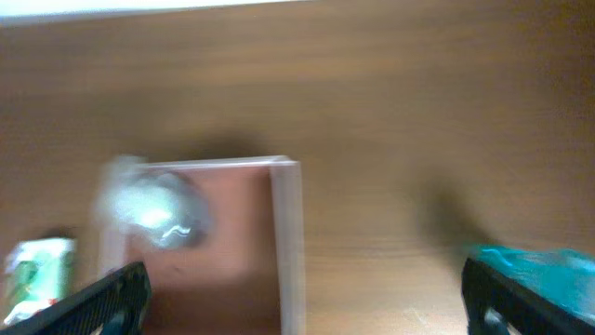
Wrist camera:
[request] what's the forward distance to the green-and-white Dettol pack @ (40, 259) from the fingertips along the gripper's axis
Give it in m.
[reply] 0.222
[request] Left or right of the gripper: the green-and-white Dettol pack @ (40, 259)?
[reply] left
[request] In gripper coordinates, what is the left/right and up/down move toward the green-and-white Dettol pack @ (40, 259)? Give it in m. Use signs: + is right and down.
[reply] [-0.325, 0.193]
